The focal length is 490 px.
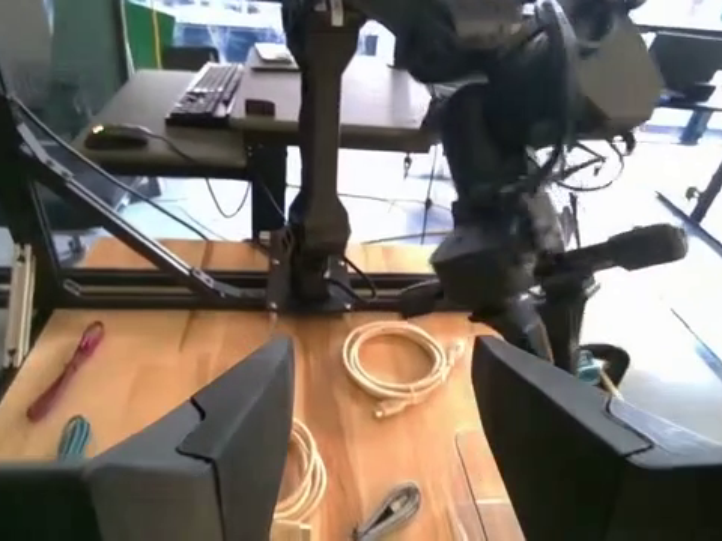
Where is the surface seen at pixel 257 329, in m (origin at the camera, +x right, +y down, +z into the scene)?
(-0.148, 0.085, 0.695)

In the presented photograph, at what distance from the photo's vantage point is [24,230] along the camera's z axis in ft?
1.99

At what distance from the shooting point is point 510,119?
0.984 feet

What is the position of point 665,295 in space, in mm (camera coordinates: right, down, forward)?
(1505, 122, 2444)

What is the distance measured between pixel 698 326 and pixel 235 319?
2.33 m

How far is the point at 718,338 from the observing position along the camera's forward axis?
2.20 m

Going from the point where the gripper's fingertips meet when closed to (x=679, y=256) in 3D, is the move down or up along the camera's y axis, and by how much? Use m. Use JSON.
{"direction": "up", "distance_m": 0.026}

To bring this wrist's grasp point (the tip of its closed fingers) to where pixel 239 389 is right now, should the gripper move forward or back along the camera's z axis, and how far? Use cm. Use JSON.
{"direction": "back", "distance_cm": 3.3}

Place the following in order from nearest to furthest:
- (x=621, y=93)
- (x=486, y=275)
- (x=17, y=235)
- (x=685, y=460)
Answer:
(x=685, y=460) < (x=621, y=93) < (x=486, y=275) < (x=17, y=235)

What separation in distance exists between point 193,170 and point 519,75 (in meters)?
0.84

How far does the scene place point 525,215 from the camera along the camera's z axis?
0.31m

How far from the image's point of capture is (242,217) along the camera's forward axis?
3.605 ft

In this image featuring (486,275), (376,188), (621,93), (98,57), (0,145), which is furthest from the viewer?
(376,188)

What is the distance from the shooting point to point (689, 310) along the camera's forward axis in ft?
7.72

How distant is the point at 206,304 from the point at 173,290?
0.190 feet

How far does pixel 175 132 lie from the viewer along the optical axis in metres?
1.07

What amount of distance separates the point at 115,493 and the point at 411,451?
563mm

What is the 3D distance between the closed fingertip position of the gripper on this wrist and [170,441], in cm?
5.8

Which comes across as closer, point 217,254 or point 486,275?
point 486,275

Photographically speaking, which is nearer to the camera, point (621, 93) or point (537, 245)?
point (621, 93)

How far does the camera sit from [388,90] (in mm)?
1208

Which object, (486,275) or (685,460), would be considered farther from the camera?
(486,275)

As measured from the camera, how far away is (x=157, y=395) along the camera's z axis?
583 mm

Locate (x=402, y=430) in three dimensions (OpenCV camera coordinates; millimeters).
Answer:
(49, 191, 582)

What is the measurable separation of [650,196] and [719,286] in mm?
1057

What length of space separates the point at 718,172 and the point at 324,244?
3.18 m

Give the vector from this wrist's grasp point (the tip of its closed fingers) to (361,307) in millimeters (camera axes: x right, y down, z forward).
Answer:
(-6, 38, 641)
